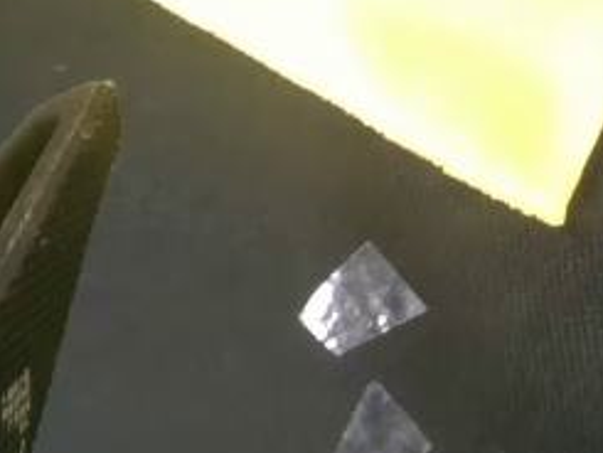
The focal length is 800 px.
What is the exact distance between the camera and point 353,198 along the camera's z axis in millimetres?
185

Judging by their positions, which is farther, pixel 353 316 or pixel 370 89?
pixel 353 316

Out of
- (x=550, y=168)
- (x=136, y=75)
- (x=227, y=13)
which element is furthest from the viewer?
(x=136, y=75)

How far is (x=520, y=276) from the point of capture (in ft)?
0.569

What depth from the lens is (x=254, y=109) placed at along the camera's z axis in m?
0.190

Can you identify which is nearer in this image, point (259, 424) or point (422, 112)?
point (422, 112)

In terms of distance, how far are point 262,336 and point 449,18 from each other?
9.3 centimetres

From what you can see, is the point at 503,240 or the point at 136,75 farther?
the point at 136,75

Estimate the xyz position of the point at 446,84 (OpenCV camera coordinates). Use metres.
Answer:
(0.030, -0.029, 0.161)

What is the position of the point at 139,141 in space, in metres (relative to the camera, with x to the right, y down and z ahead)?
(-0.041, -0.022, 0.206)

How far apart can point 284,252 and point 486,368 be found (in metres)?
0.054

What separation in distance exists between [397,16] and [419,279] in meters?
0.060

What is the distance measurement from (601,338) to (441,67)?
0.067 m

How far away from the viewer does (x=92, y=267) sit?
0.223 meters

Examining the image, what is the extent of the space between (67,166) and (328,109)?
0.291 feet

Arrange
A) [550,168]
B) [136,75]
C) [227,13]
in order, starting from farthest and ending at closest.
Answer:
[136,75] > [227,13] > [550,168]

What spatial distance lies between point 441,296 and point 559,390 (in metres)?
0.032

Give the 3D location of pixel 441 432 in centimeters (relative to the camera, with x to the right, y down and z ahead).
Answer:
(3.3, 4.8, 19.1)

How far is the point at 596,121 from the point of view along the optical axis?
150mm

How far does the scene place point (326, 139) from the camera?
0.185 m

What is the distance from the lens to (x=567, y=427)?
6.99 inches

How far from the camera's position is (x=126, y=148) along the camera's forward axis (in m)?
0.208

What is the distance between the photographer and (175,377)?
0.220 meters
